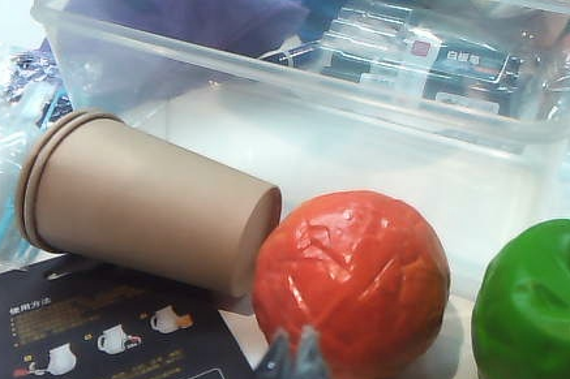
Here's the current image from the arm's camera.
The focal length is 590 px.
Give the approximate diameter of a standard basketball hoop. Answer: About 46 cm (18 inches)
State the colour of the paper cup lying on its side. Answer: The paper cup is light brown.
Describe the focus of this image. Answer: Slightly soft and blurry
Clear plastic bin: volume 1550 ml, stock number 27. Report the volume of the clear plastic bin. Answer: The clear plastic bin has a volume of 1550 ml.
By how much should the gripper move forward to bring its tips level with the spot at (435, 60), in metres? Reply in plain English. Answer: The spot at (435, 60): 0.332 meters.
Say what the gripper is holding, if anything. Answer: Nothing
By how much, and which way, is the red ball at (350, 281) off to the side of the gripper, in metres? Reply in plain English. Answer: 0.007 meters to the right to line up with the red ball at (350, 281).
